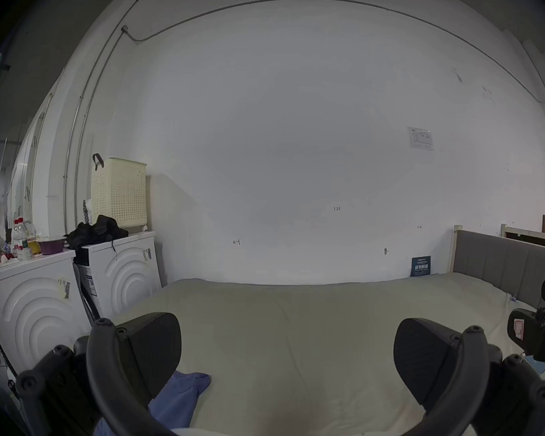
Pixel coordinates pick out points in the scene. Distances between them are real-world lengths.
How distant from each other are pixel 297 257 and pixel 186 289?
28.43 inches

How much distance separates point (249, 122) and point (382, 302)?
130.3 cm

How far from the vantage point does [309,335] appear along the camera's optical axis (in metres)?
0.591

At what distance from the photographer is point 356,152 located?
1.082 m

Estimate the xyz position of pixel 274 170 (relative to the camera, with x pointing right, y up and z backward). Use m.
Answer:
(0.010, 0.293, -1.157)

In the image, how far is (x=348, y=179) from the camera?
109.8cm

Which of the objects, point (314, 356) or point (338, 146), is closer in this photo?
point (314, 356)

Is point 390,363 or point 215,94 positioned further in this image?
point 215,94

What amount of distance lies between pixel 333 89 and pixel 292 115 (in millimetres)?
353

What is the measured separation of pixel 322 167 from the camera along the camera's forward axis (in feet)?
3.662

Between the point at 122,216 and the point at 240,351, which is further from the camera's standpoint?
the point at 122,216

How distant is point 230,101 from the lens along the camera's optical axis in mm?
1172

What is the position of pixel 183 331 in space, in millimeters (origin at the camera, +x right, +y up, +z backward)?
(-361, -436, -614)

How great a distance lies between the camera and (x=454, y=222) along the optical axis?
988mm

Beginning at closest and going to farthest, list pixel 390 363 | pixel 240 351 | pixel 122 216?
pixel 390 363 → pixel 240 351 → pixel 122 216

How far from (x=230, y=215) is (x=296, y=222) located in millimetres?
420

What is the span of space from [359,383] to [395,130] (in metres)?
1.391

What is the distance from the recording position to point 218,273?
124.4cm

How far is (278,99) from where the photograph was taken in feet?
3.698

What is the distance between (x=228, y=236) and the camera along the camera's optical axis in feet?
3.997

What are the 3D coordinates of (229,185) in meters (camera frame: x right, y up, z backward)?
(-0.277, 0.210, -1.201)

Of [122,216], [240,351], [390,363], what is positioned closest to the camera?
[390,363]

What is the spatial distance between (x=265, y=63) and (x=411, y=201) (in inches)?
56.42
